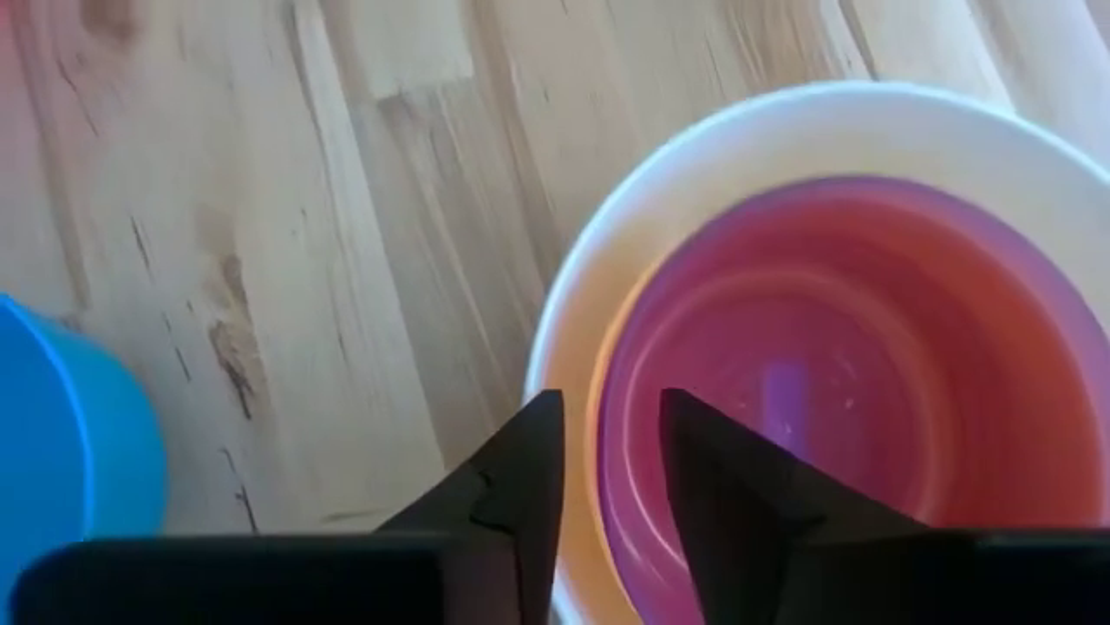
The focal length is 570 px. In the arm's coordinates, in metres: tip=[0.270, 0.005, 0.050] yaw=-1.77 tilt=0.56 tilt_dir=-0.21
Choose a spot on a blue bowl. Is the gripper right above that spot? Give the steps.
Blue bowl: pixel (56, 450)
Spot straight below the gripper: (615, 414)
Offset right in the image ≈ -0.155 m
Offset up in the image ≈ -0.010 m
Image right, in the arm's axes = (cos(yaw), sin(yaw)) = (cos(-1.77), sin(-1.77)) = (-0.198, -0.980)
Image up, in the arm's axes = (-sin(yaw), cos(yaw)) = (0.980, -0.198)
Move = offset right × image right + offset up × image up = -0.155 × (-0.198, -0.980) + (-0.010) × (0.980, -0.198) = (0.021, 0.154) m
Goal = tip + move = (0.270, 0.005) + (0.021, 0.154) = (0.291, 0.159) m
Distance to move = √(0.021² + 0.154²) = 0.155 m
Lined up (within 0.02 m)? 0.155 ≥ 0.02, so no
